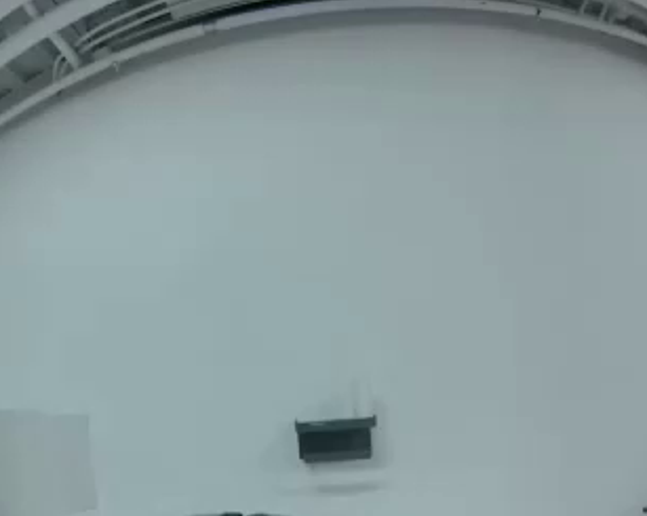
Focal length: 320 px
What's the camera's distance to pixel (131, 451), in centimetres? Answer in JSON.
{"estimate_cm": 61.2}

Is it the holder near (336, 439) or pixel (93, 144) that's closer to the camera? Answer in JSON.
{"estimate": "holder near (336, 439)"}

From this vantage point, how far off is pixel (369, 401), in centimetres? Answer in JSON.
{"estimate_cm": 71.1}

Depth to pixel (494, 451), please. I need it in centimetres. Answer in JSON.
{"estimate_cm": 67.6}

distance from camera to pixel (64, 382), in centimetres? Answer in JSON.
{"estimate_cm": 67.1}

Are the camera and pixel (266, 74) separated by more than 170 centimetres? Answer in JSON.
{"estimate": false}

